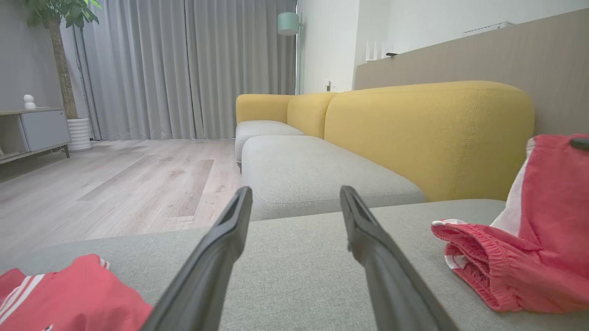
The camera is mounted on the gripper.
Operator: Okay, the surface at x=83, y=17 versus the surface at x=111, y=147: which one's closer to the camera? Return JSON.
Robot: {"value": "surface at x=83, y=17"}
Operator: In terms of distance to the camera, which is greater: the surface at x=160, y=96 or the surface at x=467, y=257? Return JSON.
Robot: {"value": "surface at x=160, y=96"}
Operator: Say the depth of the surface at x=76, y=94. [feet] Return JSON.
Robot: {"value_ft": 9.0}
Operator: What distance is the surface at x=98, y=147 from the camera at (feet)? Return JSON.
Robot: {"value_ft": 8.7}
Operator: In this photo, does the surface at x=523, y=120 lie less than 1.6 ft from the point the shot was taken from? Return JSON.
Robot: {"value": false}
